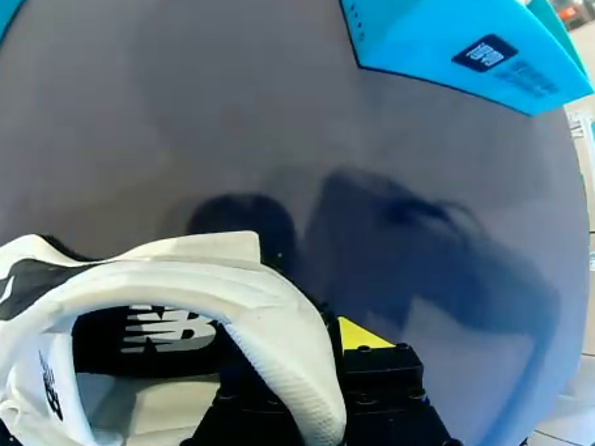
Q1. how far away is pixel 347,122 from the camera in this shot
A. 9.0 centimetres B. 13.6 centimetres C. 20.6 centimetres
A1. C

Q2. how far away is pixel 417,94 from the camera in this shot
A. 81.7 centimetres B. 43.5 centimetres C. 23.2 centimetres
A2. C

Q3. how far away is pixel 247,294 from the camera in this shot
A. 7.7 centimetres B. 5.4 centimetres
A3. A

